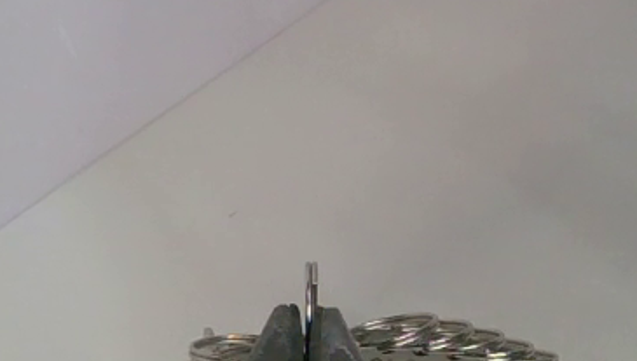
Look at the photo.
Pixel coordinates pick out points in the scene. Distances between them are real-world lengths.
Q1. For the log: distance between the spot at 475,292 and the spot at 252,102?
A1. roughly 298 millimeters

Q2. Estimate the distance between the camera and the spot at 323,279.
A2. roughly 481 millimeters

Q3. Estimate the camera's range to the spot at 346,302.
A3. roughly 461 millimeters

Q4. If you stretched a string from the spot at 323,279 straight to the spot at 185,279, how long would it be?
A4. roughly 107 millimeters

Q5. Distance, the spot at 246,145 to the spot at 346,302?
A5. roughly 199 millimeters

